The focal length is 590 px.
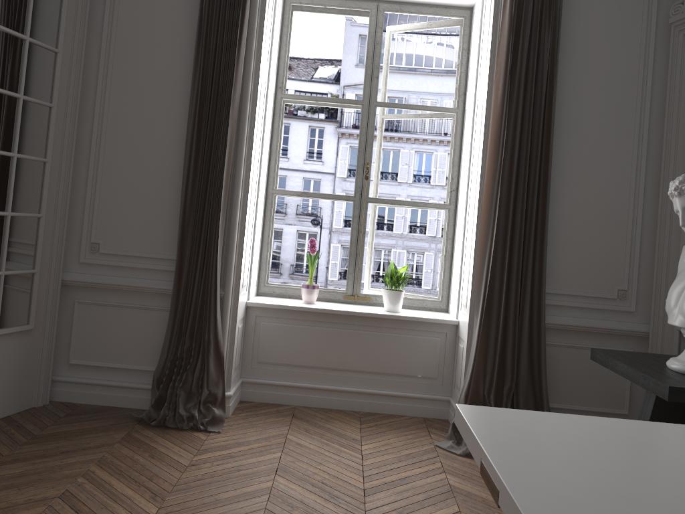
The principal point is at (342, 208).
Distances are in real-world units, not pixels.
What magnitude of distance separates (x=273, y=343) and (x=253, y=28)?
2.13 m

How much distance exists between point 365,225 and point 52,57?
2361 mm

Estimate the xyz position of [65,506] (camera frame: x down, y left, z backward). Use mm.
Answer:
(1241, 1155, -2463)

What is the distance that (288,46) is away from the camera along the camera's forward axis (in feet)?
15.3

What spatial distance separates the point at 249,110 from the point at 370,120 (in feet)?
3.46

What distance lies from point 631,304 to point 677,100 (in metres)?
1.30

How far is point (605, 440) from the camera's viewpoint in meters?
1.60

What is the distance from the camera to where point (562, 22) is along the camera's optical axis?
151 inches

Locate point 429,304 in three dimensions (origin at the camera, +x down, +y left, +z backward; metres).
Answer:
(0.72, -0.65, -4.44)

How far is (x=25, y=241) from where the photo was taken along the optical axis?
3459 mm

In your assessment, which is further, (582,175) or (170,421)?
(582,175)

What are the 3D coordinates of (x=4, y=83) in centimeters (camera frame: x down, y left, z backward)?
(-68, 185, -324)

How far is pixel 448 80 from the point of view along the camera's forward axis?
7348 mm

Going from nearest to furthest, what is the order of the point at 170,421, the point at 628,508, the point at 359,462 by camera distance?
the point at 628,508 < the point at 359,462 < the point at 170,421

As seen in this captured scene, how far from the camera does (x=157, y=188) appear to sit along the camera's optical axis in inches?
151

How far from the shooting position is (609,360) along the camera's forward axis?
9.41ft

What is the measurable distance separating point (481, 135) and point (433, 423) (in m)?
1.95

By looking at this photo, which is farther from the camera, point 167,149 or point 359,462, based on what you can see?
point 167,149

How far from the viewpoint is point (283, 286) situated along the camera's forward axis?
4.46 meters

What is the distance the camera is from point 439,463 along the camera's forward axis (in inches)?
130

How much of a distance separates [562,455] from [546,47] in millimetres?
2873

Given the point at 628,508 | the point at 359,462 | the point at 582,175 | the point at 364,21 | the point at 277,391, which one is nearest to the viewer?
the point at 628,508
